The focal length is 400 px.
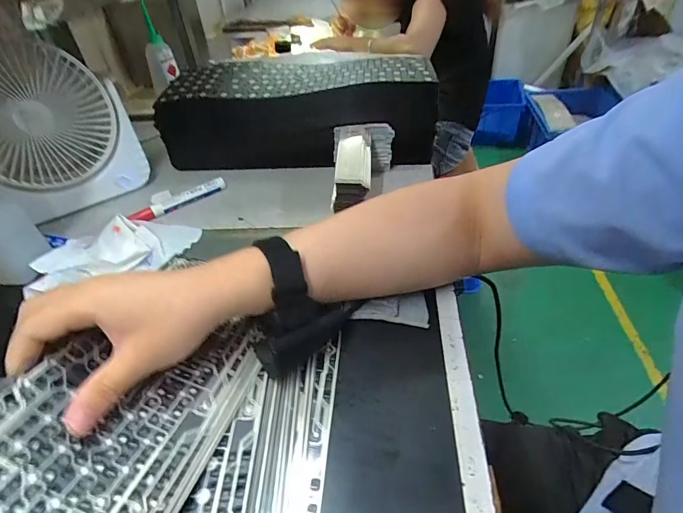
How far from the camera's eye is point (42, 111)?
46.5 cm

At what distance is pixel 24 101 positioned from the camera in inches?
17.82

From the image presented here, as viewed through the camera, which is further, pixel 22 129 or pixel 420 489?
pixel 22 129

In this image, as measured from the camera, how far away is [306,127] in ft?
1.813

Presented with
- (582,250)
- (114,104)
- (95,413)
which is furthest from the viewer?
(114,104)

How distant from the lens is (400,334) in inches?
13.40

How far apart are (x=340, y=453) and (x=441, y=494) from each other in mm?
68

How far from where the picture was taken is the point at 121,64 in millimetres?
930

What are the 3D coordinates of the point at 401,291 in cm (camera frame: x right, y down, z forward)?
(5.4, 3.1, 35.2)

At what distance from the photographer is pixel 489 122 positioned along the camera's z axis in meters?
2.418

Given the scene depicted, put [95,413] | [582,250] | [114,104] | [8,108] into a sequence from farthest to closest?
[114,104] > [8,108] > [582,250] > [95,413]

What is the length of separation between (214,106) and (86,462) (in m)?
0.446

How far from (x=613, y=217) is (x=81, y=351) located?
36.6 centimetres

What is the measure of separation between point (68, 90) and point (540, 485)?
0.708 metres

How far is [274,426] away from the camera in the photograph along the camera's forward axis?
0.277 meters

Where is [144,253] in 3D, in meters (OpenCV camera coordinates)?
(-0.219, -0.003, 0.441)

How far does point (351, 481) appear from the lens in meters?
0.252

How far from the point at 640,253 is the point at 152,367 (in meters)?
0.324

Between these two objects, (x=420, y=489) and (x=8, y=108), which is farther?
(x=8, y=108)

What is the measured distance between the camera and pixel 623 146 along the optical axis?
0.235m

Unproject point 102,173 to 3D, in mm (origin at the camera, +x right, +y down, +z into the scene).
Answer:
(-320, -112, 531)

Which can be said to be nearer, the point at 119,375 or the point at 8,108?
the point at 119,375

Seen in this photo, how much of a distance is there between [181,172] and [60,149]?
0.495 ft
